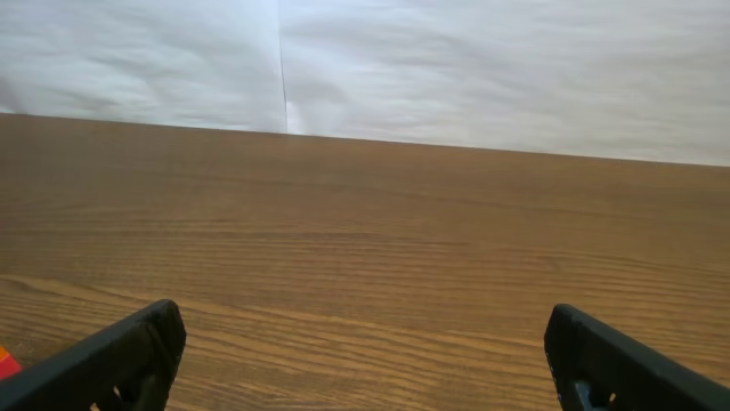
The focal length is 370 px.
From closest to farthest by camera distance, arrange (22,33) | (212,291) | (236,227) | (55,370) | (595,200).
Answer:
(55,370) < (212,291) < (236,227) < (595,200) < (22,33)

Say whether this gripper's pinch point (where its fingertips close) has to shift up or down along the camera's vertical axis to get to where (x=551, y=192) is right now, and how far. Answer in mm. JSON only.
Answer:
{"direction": "up", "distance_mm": 54}

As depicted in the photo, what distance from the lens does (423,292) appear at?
1.128 ft

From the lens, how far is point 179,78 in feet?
2.081

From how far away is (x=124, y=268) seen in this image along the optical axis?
364 mm

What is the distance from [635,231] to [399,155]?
0.324 meters

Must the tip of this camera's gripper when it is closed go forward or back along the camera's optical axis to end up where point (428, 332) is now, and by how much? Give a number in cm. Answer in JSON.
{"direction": "forward", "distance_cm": 20.7}

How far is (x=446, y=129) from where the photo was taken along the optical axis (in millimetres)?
616

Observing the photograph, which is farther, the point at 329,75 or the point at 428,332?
the point at 329,75

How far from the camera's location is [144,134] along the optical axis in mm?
646

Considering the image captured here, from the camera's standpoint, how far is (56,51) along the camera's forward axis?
25.21 inches

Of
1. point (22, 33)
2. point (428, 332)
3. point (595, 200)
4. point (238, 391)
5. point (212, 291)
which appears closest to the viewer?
point (238, 391)

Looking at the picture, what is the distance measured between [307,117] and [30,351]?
1.548 feet

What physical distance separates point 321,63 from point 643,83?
0.477 metres

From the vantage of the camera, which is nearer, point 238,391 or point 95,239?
point 238,391

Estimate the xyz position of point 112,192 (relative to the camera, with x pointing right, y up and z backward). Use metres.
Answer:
(-0.329, 0.022, -0.485)

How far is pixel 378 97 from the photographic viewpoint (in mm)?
603

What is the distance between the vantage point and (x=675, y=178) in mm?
545

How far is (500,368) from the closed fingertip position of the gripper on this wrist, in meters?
0.225

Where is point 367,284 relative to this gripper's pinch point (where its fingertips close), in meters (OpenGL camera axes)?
(0.004, -0.040, -0.252)

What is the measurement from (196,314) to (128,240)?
15.3 centimetres

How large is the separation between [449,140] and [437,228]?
24.7cm

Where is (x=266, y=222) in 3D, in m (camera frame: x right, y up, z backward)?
(-0.113, -0.015, -0.436)

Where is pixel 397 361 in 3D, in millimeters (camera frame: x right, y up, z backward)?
(26, -115, -283)

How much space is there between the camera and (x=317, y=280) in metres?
0.356

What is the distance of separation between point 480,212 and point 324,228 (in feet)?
0.631

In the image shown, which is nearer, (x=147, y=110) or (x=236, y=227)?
(x=236, y=227)
